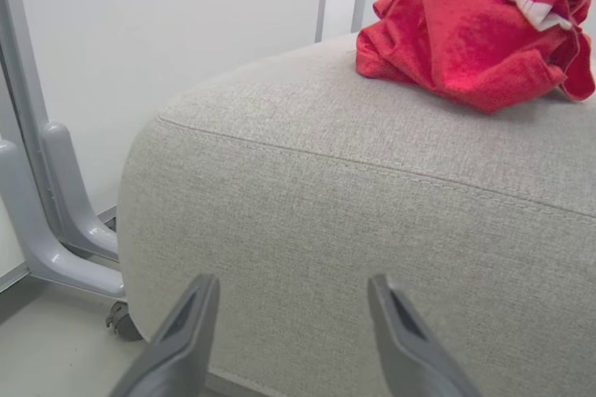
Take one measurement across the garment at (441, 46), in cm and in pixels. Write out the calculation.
True size ≈ 17.0 cm
Endpoints: (357, 46), (589, 46)
Size in the image = 589 - 357 = 232 px
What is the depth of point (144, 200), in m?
0.31
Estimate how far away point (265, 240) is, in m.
0.27
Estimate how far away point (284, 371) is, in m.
0.33
